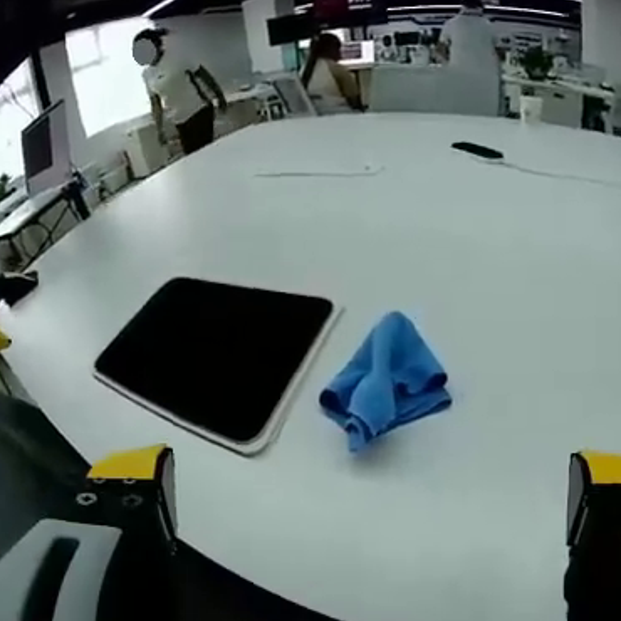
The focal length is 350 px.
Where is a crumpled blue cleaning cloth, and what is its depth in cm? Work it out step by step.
Pixel: (385, 380)
Opposite edges: (331, 417), (431, 351)
Size in pixels = sqrt((431 - 331)^2 + (417 - 351)^2) = 120 px
True size: about 8.5 cm
Depth = focal length * true size / size in pixels = 350 * 8.5 / 120 = 24.8 cm
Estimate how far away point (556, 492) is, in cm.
16.4
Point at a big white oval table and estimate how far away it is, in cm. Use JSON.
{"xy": [603, 309], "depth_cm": 27.2}
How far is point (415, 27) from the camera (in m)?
3.321
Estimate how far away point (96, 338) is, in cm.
32.9
